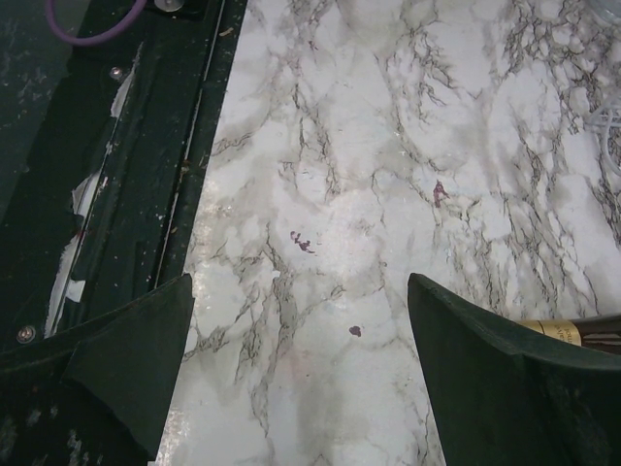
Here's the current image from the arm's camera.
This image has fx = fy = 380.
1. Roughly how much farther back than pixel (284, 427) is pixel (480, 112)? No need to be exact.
12 cm.
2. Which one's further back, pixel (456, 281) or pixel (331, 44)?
Pixel (331, 44).
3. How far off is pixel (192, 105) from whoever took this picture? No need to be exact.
36 cm.
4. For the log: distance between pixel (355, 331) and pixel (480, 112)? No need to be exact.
26 cm.
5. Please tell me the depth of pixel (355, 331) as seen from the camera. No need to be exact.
29 cm.
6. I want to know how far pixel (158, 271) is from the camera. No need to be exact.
30 cm.
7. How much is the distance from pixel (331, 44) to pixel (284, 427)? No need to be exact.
36 cm.
